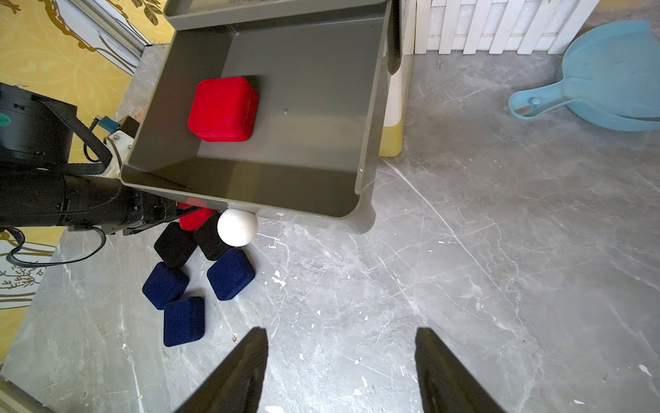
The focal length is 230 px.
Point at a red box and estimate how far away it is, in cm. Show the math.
Pixel: (223, 112)
Endpoints: (193, 103), (255, 115)
Span in pixels = √((255 − 193)² + (115 − 103)²) = 63 px
Physical span ≈ 6.2 cm
Depth = focal length × physical span / span in pixels = 230 × 6.2 / 63 = 22.6 cm
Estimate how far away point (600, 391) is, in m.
0.227
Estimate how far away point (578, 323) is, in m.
0.244
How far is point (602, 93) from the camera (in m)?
0.282
